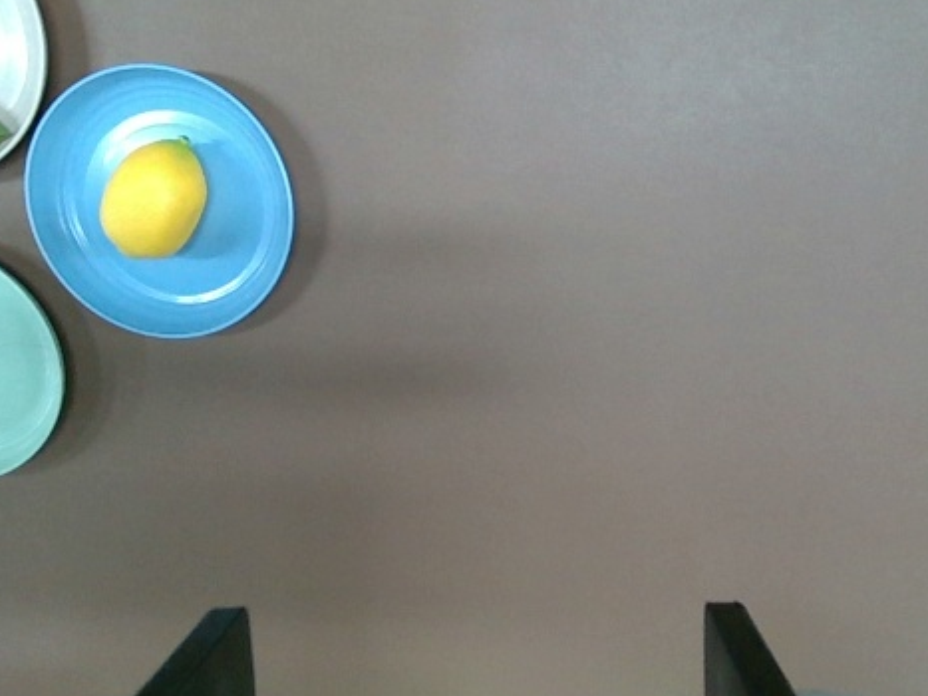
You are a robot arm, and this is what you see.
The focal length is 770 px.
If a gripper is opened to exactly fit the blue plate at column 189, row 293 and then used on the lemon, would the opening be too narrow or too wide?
too wide
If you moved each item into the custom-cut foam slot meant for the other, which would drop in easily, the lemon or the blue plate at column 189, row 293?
the lemon
